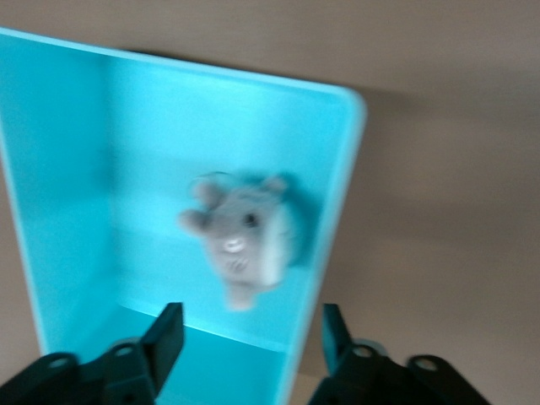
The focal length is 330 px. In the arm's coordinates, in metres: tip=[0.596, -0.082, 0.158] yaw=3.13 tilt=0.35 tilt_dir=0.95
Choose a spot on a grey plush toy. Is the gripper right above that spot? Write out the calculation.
Grey plush toy: at (245, 224)
Going straight down, the gripper lands at: (290, 225)
Gap right in the picture ≈ -0.034 m
Gap up in the picture ≈ 0.008 m
Picture right, in the arm's axes = (cos(yaw), sin(yaw)) = (cos(3.13), sin(3.13)) = (-1.000, 0.012)
Picture up, in the arm's axes = (-sin(yaw), cos(yaw)) = (-0.012, -1.000)
Move = gap right · picture right + gap up · picture up = -0.034 · (-1.000, 0.012) + 0.008 · (-0.012, -1.000) = (0.034, -0.008) m
Target = tip + move = (0.596, -0.082) + (0.034, -0.008) = (0.630, -0.090) m
Distance to move = √(0.034² + (-0.008)²) = 0.035 m
Lined up (within 0.02 m)? 0.035 ≥ 0.02, so no
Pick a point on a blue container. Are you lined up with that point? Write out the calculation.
Blue container: at (111, 131)
Going straight down, the gripper lands at: (290, 225)
Gap right in the picture ≈ -0.186 m
Gap up in the picture ≈ 0.073 m
Picture right, in the arm's axes = (cos(yaw), sin(yaw)) = (cos(3.13), sin(3.13)) = (-1.000, 0.012)
Picture up, in the arm's axes = (-sin(yaw), cos(yaw)) = (-0.012, -1.000)
Move = gap right · picture right + gap up · picture up = -0.186 · (-1.000, 0.012) + 0.073 · (-0.012, -1.000) = (0.185, -0.075) m
Target = tip + move = (0.596, -0.082) + (0.185, -0.075) = (0.781, -0.157) m
Distance to move = √(0.185² + (-0.075)²) = 0.200 m
Lined up (within 0.02 m)? 0.200 ≥ 0.02, so no
